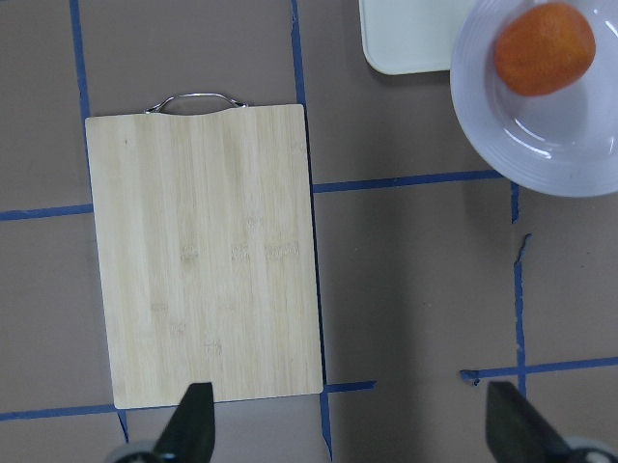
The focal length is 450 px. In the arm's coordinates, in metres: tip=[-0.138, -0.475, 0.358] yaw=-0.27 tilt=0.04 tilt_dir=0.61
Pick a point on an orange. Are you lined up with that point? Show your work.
Orange: pixel (546, 48)
Going straight down, the gripper lands at: (314, 260)
Error right in the picture ≈ 0.193 m
Error up in the picture ≈ 0.196 m
Picture right, in the arm's axes = (cos(yaw), sin(yaw)) = (cos(-0.27), sin(-0.27)) = (0.964, -0.267)
Picture up, in the arm's axes = (-sin(yaw), cos(yaw)) = (0.267, 0.964)
Move = error right × picture right + error up × picture up = 0.193 × (0.964, -0.267) + 0.196 × (0.267, 0.964) = (0.238, 0.137) m
Goal = tip + move = (-0.138, -0.475) + (0.238, 0.137) = (0.100, -0.338) m
Distance to move = √(0.238² + 0.137²) = 0.275 m
Lined up (within 0.02 m)? 0.275 ≥ 0.02, so no
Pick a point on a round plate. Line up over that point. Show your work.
Round plate: pixel (552, 144)
Going straight down, the gripper lands at: (314, 260)
Error right in the picture ≈ 0.242 m
Error up in the picture ≈ 0.125 m
Picture right, in the arm's axes = (cos(yaw), sin(yaw)) = (cos(-0.27), sin(-0.27)) = (0.964, -0.267)
Picture up, in the arm's axes = (-sin(yaw), cos(yaw)) = (0.267, 0.964)
Move = error right × picture right + error up × picture up = 0.242 × (0.964, -0.267) + 0.125 × (0.267, 0.964) = (0.267, 0.056) m
Goal = tip + move = (-0.138, -0.475) + (0.267, 0.056) = (0.129, -0.419) m
Distance to move = √(0.267² + 0.056²) = 0.273 m
Lined up already (within 0.02 m)? 0.273 ≥ 0.02, so no
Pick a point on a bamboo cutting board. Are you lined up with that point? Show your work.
Bamboo cutting board: pixel (200, 197)
Going straight down, the gripper lands at: (314, 260)
Error right in the picture ≈ -0.128 m
Error up in the picture ≈ 0.073 m
Picture right, in the arm's axes = (cos(yaw), sin(yaw)) = (cos(-0.27), sin(-0.27)) = (0.964, -0.267)
Picture up, in the arm's axes = (-sin(yaw), cos(yaw)) = (0.267, 0.964)
Move = error right × picture right + error up × picture up = -0.128 × (0.964, -0.267) + 0.073 × (0.267, 0.964) = (-0.104, 0.105) m
Goal = tip + move = (-0.138, -0.475) + (-0.104, 0.105) = (-0.242, -0.370) m
Distance to move = √((-0.104)² + 0.105²) = 0.148 m
Lined up (within 0.02 m)? 0.148 ≥ 0.02, so no
